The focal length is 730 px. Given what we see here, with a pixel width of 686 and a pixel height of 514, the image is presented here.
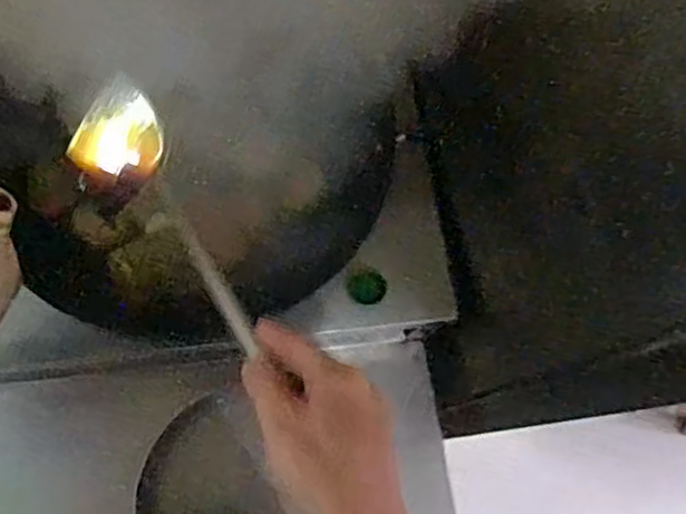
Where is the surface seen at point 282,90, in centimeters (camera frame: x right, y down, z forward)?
(-6.0, -16.4, 71.2)

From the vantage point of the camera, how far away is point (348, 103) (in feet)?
2.33

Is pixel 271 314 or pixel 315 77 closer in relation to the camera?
pixel 271 314

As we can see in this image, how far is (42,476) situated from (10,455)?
1.65 inches

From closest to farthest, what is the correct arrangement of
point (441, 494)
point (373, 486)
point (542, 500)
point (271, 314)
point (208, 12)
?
point (373, 486) → point (271, 314) → point (208, 12) → point (441, 494) → point (542, 500)

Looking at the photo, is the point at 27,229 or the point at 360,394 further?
the point at 27,229

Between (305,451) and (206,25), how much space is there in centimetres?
46.6

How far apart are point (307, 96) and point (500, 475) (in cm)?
116.0

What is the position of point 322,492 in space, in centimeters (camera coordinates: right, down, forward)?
(-1.2, 12.2, 38.6)

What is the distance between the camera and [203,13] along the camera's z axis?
0.70m

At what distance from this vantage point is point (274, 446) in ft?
1.33

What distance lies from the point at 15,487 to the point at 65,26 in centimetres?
48.8

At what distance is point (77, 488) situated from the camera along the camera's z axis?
0.76 meters

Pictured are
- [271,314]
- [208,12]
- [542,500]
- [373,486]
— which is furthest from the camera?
[542,500]

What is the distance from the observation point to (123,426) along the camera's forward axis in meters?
0.77

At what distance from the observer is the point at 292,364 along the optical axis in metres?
0.44

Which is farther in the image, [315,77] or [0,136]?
[315,77]

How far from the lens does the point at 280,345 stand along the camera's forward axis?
0.45m

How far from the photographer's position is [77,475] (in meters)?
0.76

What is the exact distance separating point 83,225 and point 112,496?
30.2cm

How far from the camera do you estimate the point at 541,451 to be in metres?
1.60

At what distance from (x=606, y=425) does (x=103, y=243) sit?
1157 millimetres

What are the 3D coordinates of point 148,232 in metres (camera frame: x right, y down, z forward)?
(-0.185, -0.023, 0.676)
